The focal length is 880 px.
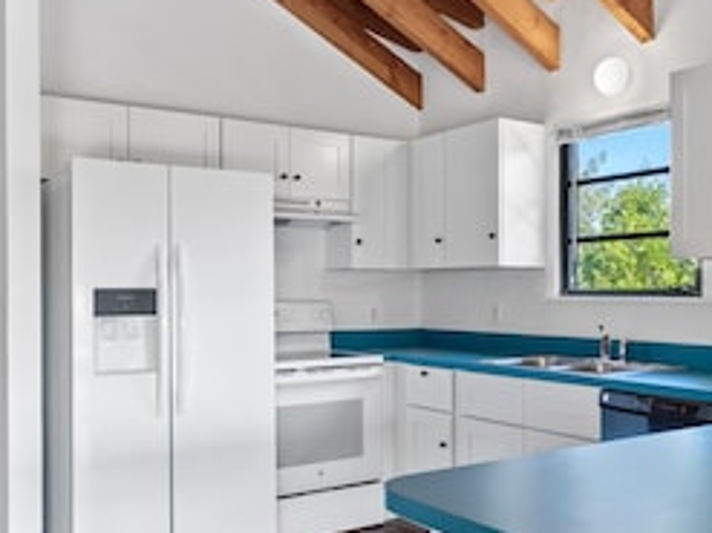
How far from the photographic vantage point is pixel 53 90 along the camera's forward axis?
15.4 feet

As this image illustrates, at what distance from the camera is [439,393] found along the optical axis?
4.32 m

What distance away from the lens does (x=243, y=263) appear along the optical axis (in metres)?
3.81

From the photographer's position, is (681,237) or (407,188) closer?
(681,237)

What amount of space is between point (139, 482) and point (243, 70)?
257cm

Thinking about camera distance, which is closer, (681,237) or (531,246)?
(681,237)

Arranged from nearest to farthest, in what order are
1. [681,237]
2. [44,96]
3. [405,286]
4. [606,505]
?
[606,505], [681,237], [44,96], [405,286]

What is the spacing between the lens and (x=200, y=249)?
3.71 m

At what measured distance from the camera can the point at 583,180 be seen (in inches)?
175

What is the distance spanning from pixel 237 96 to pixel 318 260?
1.04 metres

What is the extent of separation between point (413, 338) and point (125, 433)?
2.29 meters

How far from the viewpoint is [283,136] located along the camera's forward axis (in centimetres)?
483

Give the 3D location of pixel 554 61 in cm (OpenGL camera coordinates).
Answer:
(104, 105, -446)

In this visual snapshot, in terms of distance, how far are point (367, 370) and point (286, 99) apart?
178 centimetres

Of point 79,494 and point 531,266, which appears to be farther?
point 531,266

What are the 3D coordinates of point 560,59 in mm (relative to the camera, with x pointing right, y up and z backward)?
(1069, 1067, -4474)

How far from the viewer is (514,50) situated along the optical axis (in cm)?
480

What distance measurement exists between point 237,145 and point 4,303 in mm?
1615

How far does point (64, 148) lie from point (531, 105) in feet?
7.74

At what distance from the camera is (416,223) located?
16.5ft

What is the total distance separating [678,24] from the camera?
380cm

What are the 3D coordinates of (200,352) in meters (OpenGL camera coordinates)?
(-0.63, -0.36, -3.70)

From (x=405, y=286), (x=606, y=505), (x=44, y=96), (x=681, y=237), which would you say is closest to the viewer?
(x=606, y=505)
